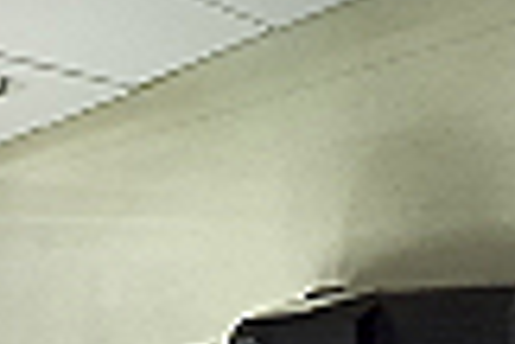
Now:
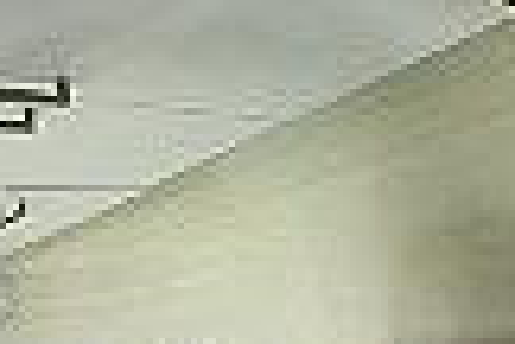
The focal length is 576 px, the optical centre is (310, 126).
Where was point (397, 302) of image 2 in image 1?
[355, 204]
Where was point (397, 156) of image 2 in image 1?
[375, 71]
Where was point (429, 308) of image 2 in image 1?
[384, 210]
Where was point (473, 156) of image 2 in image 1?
[445, 72]
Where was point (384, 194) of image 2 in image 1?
[357, 106]
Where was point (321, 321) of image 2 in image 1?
[280, 222]
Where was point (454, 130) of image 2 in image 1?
[431, 49]
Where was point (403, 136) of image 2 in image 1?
[383, 53]
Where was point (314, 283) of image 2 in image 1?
[279, 187]
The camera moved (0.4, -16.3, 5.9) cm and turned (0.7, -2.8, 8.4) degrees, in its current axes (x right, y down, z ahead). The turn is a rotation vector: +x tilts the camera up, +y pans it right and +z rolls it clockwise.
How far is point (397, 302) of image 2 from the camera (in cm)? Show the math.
In image 1: (355, 204)
Lens distortion: small
With the camera's turn undone = (355, 204) rotated by (-0.7, 2.8, -8.4) degrees = (395, 202)
Shift in y = 202 - 302 = -100 px
Pixels from centre = 202 - 126 = 76 px
Depth = (focal length · move down - pixels from centre · move ahead) / shift = (576 · (-16.3) - 76 · 5.9) / (-100) = (-9388.8 - 448.4) / (-100) = -9837.2 / (-100) = 98.4 cm
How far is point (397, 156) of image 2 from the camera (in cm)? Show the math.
In image 1: (375, 71)
Lens distortion: small
With the camera's turn undone = (375, 71) rotated by (-0.7, 2.8, -8.4) degrees = (395, 67)
Shift in y = 67 - 156 = -89 px
Pixels from centre = 67 - 126 = -59 px
Depth = (focal length · move down - pixels from centre · move ahead) / shift = (576 · (-16.3) - (-59) · 5.9) / (-89) = (-9388.8 - (-348.1)) / (-89) = -9040.7 / (-89) = 101.6 cm
